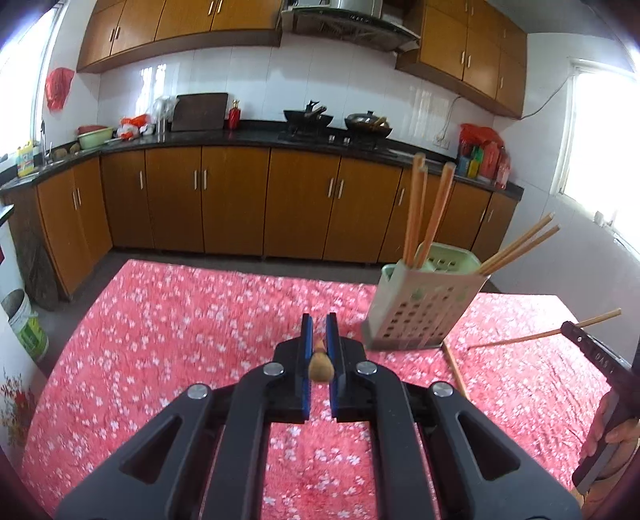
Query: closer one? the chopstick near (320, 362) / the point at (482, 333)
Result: the chopstick near (320, 362)
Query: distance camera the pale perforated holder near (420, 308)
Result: around 278 mm
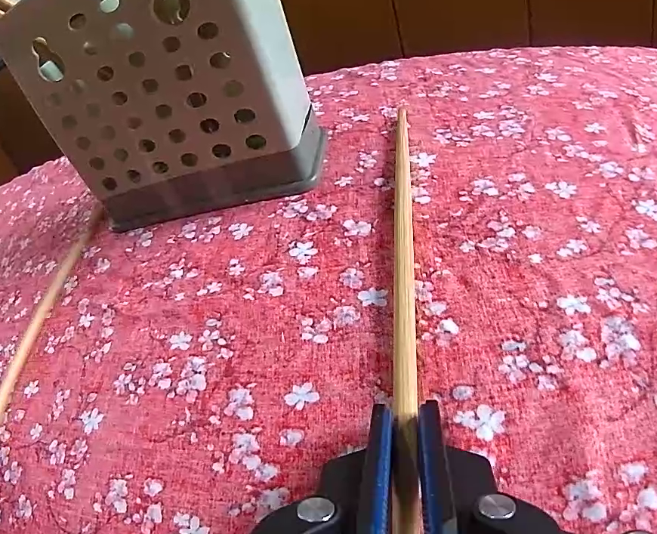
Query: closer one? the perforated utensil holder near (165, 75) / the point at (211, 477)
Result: the point at (211, 477)
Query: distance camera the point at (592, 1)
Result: around 1029 mm
